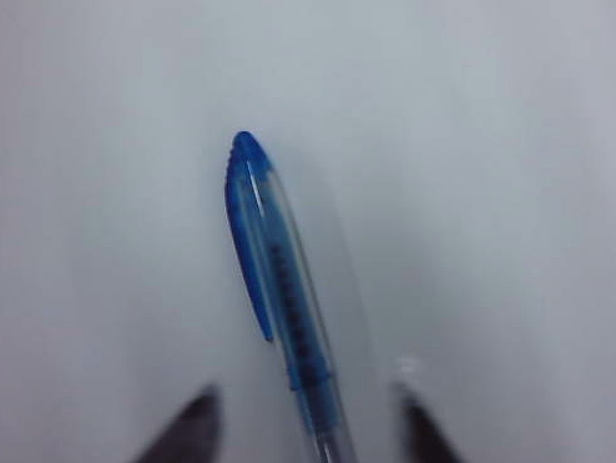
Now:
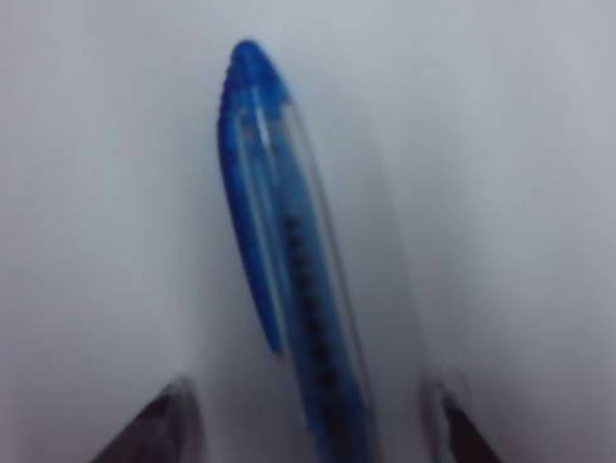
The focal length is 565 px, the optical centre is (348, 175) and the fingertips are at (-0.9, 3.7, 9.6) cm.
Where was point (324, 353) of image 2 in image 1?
[300, 334]
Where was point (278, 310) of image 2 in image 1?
[269, 308]
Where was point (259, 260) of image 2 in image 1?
[255, 276]
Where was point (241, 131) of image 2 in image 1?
[241, 191]
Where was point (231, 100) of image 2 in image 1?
[234, 170]
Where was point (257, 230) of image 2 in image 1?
[253, 255]
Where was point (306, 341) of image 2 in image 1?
[288, 326]
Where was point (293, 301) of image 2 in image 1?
[279, 301]
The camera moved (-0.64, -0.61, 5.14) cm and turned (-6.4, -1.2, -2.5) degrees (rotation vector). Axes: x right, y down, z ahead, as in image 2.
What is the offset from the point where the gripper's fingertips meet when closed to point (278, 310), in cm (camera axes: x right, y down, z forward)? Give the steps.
Match in image 1: (269, 308)
Lens distortion: small
Without the rotation = (269, 308) rotated by (6.4, 1.2, 2.5) degrees = (278, 239)
Parallax in y = 239 - 310 = -71 px
Pixels from centre = 239 - 175 = 64 px
Depth = (focal length * move down - pixels from centre * move ahead) / parallax = (565 * (-0.61) - 64 * 5.14) / (-71) = (-344.65 - 328.96) / (-71) = -673.61 / (-71) = 9.5 cm
Right of the camera = (x - centre x) * depth / focal length = (278 - 348) * 9.5 / 565 = -1.2 cm
Down from the camera = (y - centre y) * depth / focal length = (310 - 175) * 9.5 / 565 = 2.3 cm
Offset = (right, down, depth) - fingertips = (-1.2, 2.3, 9.5) - (-0.9, 3.7, 9.6) = (-0.3, -1.4, -0.1) cm
Between the fingers? maybe
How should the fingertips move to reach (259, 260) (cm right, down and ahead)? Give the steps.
Match in image 1: (255, 276)
Lens distortion: small
Without the rotation = (255, 276) rotated by (6.4, 1.2, 2.5) degrees = (265, 208)
Parallax in y = 208 - 260 = -52 px
Pixels from centre = 208 - 175 = 33 px
Depth = (focal length * move down - pixels from centre * move ahead) / parallax = (565 * (-0.61) - 33 * 5.14) / (-52) = (-344.65 - 169.62) / (-52) = -514.27 / (-52) = 9.9 cm
Right of the camera = (x - centre x) * depth / focal length = (259 - 348) * 9.9 / 565 = -1.6 cm
Down from the camera = (y - centre y) * depth / focal length = (260 - 175) * 9.9 / 565 = 1.5 cm
Offset = (right, down, depth) - fingertips = (-1.6, 1.5, 9.9) - (-0.9, 3.7, 9.6) = (-0.7, -2.2, 0.3) cm
Between the fingers? maybe
